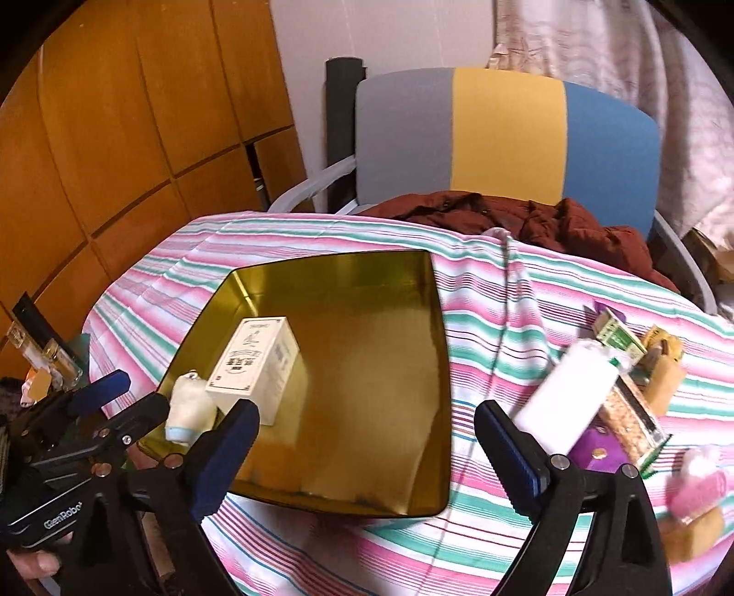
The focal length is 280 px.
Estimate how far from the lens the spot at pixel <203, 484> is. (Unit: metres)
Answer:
0.061
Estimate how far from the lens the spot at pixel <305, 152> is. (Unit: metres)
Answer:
1.342
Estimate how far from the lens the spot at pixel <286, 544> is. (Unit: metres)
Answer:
0.166
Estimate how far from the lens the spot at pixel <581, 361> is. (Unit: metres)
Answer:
0.197
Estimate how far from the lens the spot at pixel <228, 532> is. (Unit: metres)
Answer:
0.171
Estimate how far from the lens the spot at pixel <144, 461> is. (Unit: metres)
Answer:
0.222
